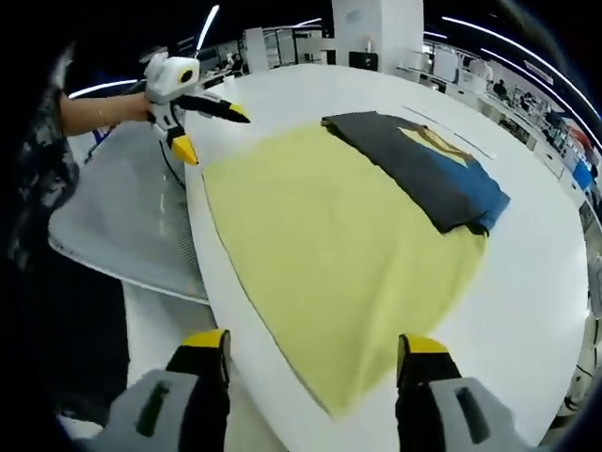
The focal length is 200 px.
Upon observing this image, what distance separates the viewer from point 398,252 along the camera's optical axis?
172mm

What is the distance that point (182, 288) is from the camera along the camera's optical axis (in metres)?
0.157

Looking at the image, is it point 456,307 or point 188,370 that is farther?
point 456,307

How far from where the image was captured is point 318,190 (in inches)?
8.78

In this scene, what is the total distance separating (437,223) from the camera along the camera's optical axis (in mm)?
190

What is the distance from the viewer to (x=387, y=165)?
0.249m

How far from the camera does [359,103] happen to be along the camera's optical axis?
43.0 centimetres

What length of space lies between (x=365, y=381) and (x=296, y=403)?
0.173ft

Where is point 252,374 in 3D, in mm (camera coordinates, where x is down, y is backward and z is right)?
(104, -125, -45)

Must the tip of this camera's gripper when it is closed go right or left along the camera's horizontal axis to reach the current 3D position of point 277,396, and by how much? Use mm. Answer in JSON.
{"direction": "left", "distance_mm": 36}

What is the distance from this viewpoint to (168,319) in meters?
0.169

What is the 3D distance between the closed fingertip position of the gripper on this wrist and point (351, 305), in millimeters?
28

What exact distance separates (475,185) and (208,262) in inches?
14.91

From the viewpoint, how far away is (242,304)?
0.159 meters

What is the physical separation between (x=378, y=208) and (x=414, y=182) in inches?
3.15

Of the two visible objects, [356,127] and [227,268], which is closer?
[227,268]

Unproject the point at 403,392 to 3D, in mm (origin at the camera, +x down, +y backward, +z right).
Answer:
(66, -61, 41)

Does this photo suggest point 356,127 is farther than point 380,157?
Yes

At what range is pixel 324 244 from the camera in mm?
181

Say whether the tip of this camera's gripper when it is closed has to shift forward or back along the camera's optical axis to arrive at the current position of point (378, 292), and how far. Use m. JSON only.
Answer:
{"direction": "forward", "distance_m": 0.022}

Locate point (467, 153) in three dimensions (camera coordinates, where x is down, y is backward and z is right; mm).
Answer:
(-174, -275, 315)

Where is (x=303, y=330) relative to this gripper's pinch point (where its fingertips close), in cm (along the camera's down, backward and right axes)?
(1.2, -1.3, -1.7)

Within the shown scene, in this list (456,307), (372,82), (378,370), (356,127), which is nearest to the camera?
(378,370)

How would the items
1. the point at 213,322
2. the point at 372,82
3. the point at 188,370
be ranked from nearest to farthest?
the point at 188,370 < the point at 213,322 < the point at 372,82

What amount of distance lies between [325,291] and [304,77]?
39.17 inches

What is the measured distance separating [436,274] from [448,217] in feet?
0.259
